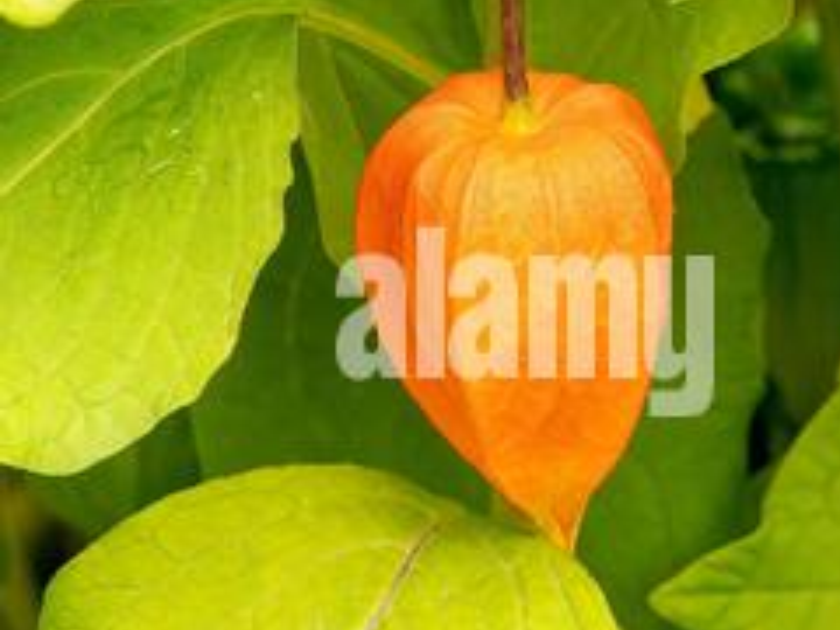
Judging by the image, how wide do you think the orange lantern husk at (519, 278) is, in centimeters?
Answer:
approximately 3.0 cm
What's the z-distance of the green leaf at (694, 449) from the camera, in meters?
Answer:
approximately 0.537 m
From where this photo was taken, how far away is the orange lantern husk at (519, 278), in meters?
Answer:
approximately 0.427 m
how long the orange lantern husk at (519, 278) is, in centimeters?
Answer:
approximately 5.0 cm
